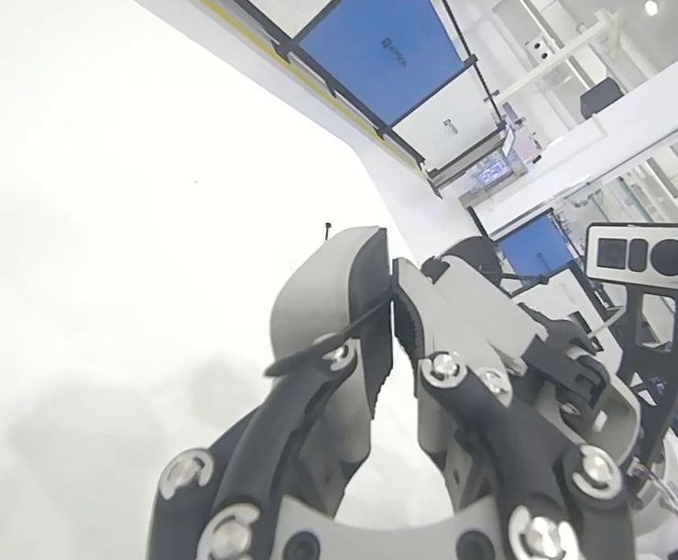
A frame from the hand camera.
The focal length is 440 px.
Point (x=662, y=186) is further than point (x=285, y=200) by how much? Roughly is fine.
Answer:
Around 364 cm, I think.
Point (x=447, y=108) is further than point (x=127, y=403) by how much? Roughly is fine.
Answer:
Around 311 cm, I think.
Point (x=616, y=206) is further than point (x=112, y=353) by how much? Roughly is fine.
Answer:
Around 423 cm, I think.
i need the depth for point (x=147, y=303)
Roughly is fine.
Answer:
26 cm from the camera.
